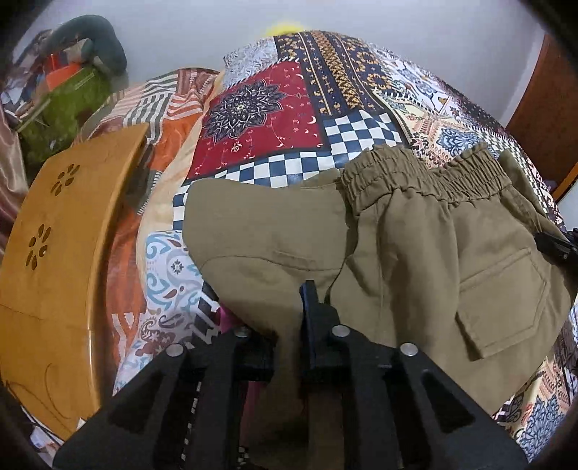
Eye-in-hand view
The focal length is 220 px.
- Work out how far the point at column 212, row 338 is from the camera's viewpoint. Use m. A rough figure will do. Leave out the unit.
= 0.10
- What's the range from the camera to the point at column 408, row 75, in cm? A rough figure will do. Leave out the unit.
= 31
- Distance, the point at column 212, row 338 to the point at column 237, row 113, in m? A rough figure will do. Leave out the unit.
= 0.26
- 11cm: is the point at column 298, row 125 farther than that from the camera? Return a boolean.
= True
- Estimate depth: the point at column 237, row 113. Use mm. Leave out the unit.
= 248
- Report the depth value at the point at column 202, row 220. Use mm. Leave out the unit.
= 116
